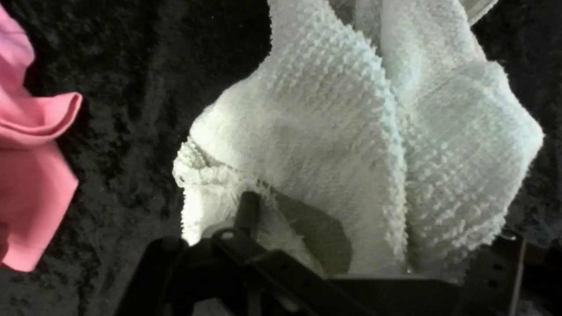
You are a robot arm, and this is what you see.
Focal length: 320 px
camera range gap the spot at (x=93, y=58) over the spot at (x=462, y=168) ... 77mm
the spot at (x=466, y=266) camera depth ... 108mm
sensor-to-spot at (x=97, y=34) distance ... 180mm
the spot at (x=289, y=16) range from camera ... 121mm
